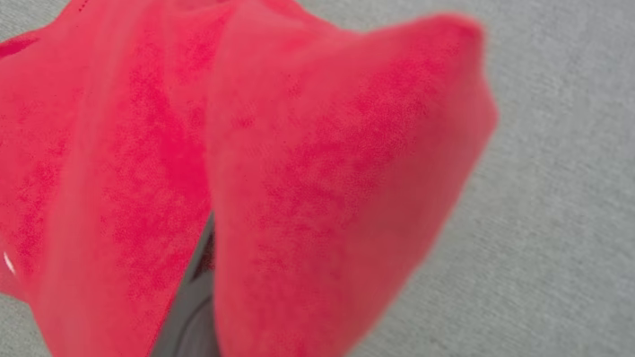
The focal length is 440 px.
(1) Estimate how far from the lens the surface at (27, 161) is. Round it. Use a full sentence.
Solution: Along the camera's viewing axis, the surface at (27, 161) is 6 in out.
(2) How far away does the surface at (621, 58) sit from the point where this was shot? Round it. Use a full sentence.
Solution: By my estimate, the surface at (621, 58) is 10 in from the camera.
(3) Which of the surface at (572, 194) and the surface at (38, 166) is at the front, depth-wise? Use a full sentence.
Solution: Between the surface at (572, 194) and the surface at (38, 166), the lens is nearest to the surface at (38, 166).
(4) How distant is the surface at (490, 251) from the surface at (27, 161)? Round it. Use a full sentence.
Solution: From the surface at (27, 161) to the surface at (490, 251) it is 8 in.
(5) How far is the surface at (26, 18) from me, looking through this camera? Round it. Use a full sentence.
Solution: From where the picture was taken, the surface at (26, 18) is about 8 in away.
(6) dist the surface at (26, 18) to the surface at (38, 166)? Round it. Use a full sentence.
Solution: The distance separating the surface at (26, 18) and the surface at (38, 166) is roughly 4 in.
